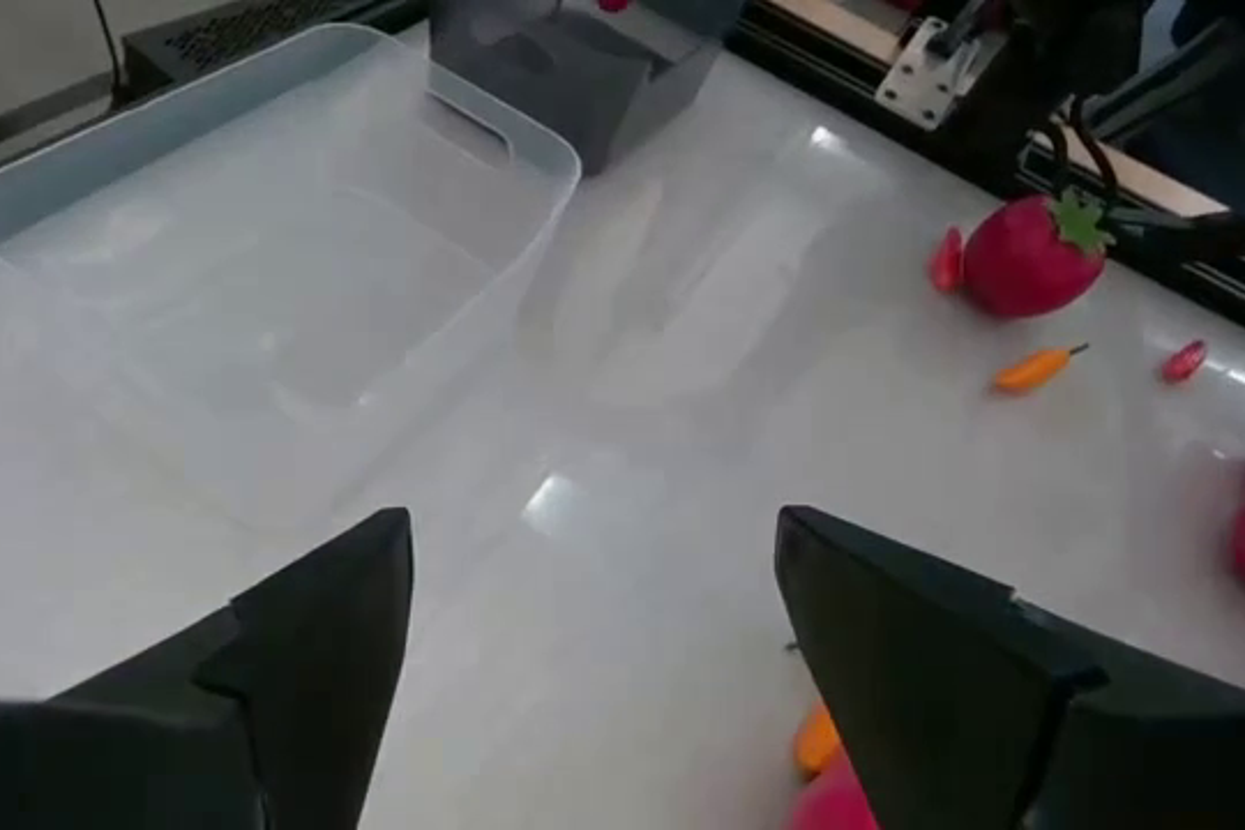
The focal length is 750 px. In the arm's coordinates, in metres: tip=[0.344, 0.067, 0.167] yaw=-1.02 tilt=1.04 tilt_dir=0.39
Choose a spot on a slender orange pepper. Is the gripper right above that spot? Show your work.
Slender orange pepper: pixel (1027, 376)
Going straight down, the gripper lands at: (425, 797)
Offset right in the image ≈ 0.307 m
Offset up in the image ≈ 0.215 m
Image right, in the arm's axes = (cos(yaw), sin(yaw)) = (cos(-1.02), sin(-1.02)) = (0.523, -0.852)
Image up, in the arm's axes = (-sin(yaw), cos(yaw)) = (0.852, 0.523)
Move = offset right × image right + offset up × image up = 0.307 × (0.523, -0.852) + 0.215 × (0.852, 0.523) = (0.344, -0.149) m
New position = tip + move = (0.344, 0.067) + (0.344, -0.149) = (0.688, -0.082) m
Distance to move = √(0.344² + (-0.149)²) = 0.375 m
Lined up (within 0.02 m)? 0.375 ≥ 0.02, so no
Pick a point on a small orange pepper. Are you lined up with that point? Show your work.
Small orange pepper: pixel (817, 741)
Going straight down, the gripper lands at: (425, 797)
Offset right in the image ≈ 0.137 m
Offset up in the image ≈ 0.021 m
Image right, in the arm's axes = (cos(yaw), sin(yaw)) = (cos(-1.02), sin(-1.02)) = (0.523, -0.852)
Image up, in the arm's axes = (-sin(yaw), cos(yaw)) = (0.852, 0.523)
Move = offset right × image right + offset up × image up = 0.137 × (0.523, -0.852) + 0.021 × (0.852, 0.523) = (0.090, -0.106) m
New position = tip + move = (0.344, 0.067) + (0.090, -0.106) = (0.434, -0.039) m
Distance to move = √(0.090² + (-0.106)²) = 0.139 m
Lined up (within 0.02 m)? 0.139 ≥ 0.02, so no
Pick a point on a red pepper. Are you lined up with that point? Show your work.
Red pepper: pixel (948, 252)
Going straight down, the gripper lands at: (425, 797)
Offset right in the image ≈ 0.292 m
Offset up in the image ≈ 0.310 m
Image right, in the arm's axes = (cos(yaw), sin(yaw)) = (cos(-1.02), sin(-1.02)) = (0.523, -0.852)
Image up, in the arm's axes = (-sin(yaw), cos(yaw)) = (0.852, 0.523)
Move = offset right × image right + offset up × image up = 0.292 × (0.523, -0.852) + 0.310 × (0.852, 0.523) = (0.417, -0.087) m
New position = tip + move = (0.344, 0.067) + (0.417, -0.087) = (0.761, -0.020) m
Distance to move = √(0.417² + (-0.087)²) = 0.426 m
Lined up (within 0.02 m)? 0.426 ≥ 0.02, so no
